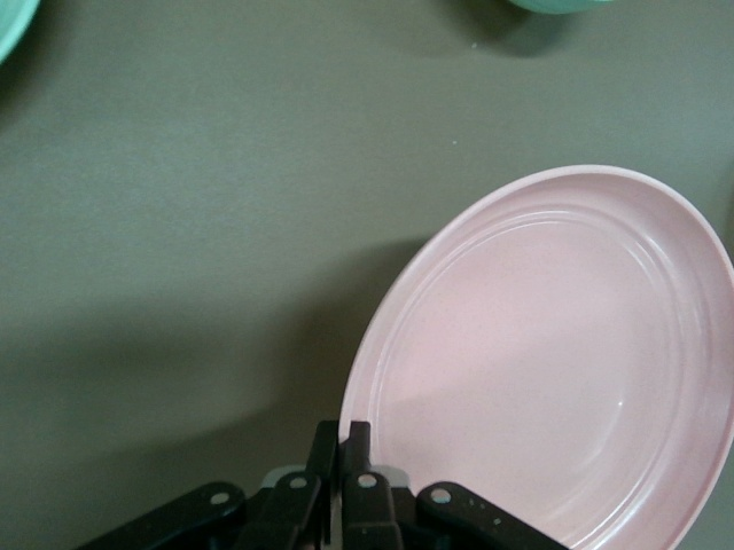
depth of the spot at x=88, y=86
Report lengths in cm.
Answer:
It's 18.7 cm away.
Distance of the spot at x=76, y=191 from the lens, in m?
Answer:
Maybe 0.186 m.
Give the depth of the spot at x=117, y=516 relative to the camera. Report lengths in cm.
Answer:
The spot at x=117, y=516 sits about 19.7 cm away.
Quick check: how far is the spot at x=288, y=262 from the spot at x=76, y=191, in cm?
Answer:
I get 9.6 cm.
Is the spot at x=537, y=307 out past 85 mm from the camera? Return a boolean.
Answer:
true
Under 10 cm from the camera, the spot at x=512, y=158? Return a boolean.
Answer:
false
